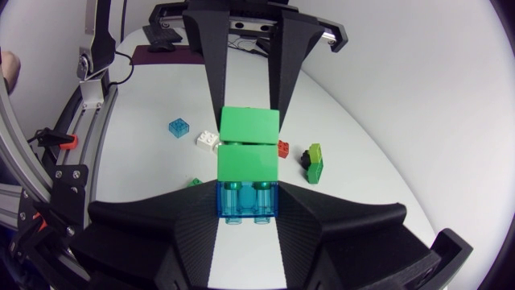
**Can I get the width of the green plastic brick seen at 249,126, in m? Roughly is fine.**
About 0.02 m.

**How far is the translucent blue brick seen at 247,200 from me, looking through this camera, in m? Roughly is fine.**
The camera is 0.09 m from the translucent blue brick seen at 247,200.

**What is the longest measurement of the green plastic brick seen at 249,126, in m? Roughly is fine.**
It measures roughly 0.03 m.

**How far is the green plastic brick seen at 249,126 from me, looking through this camera, in m? Roughly is fine.**
Somewhere near 0.10 m.

**Based on this photo, what's the distance between the translucent blue brick seen at 247,200 and the green plastic brick seen at 249,126, in m? Roughly is fine.**
Somewhere around 0.04 m.

